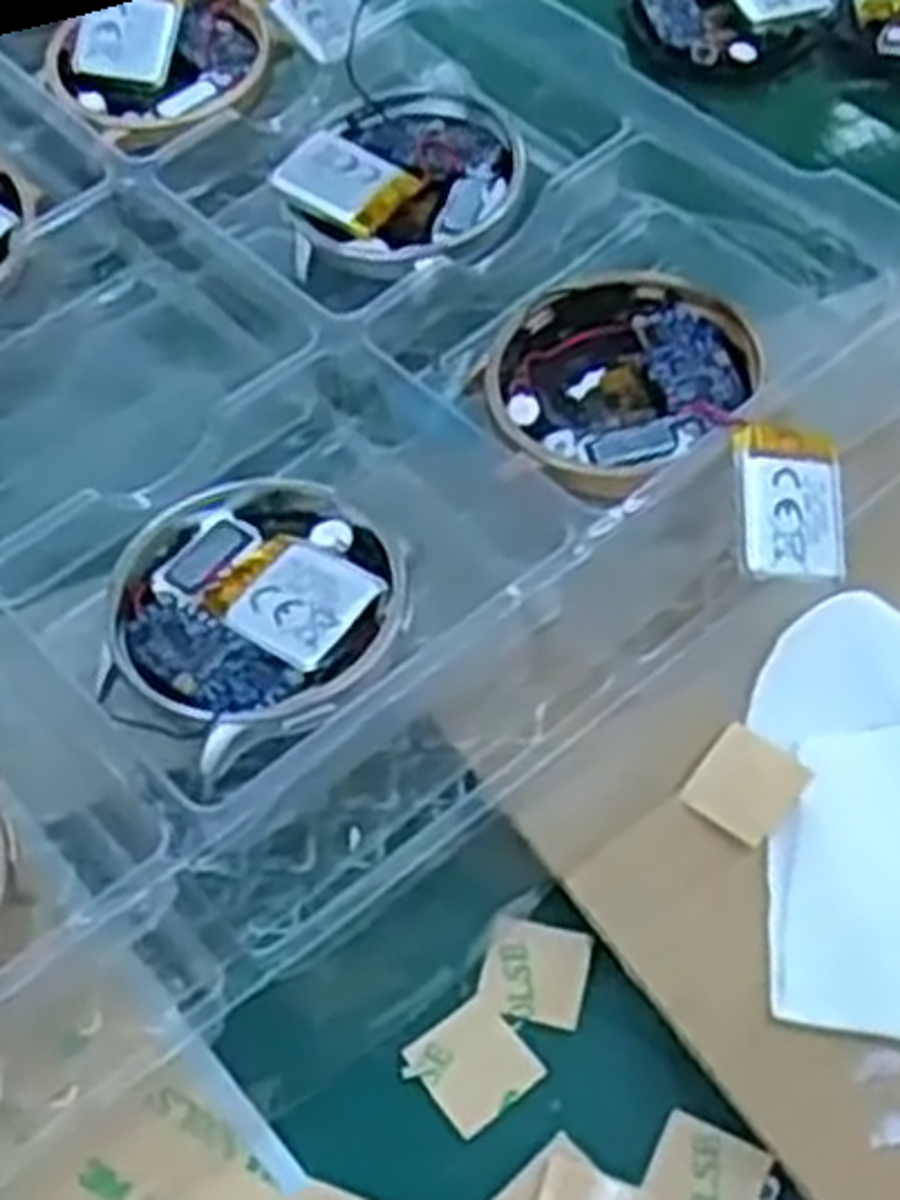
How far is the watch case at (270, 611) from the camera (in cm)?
23.5
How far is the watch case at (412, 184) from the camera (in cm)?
28.6
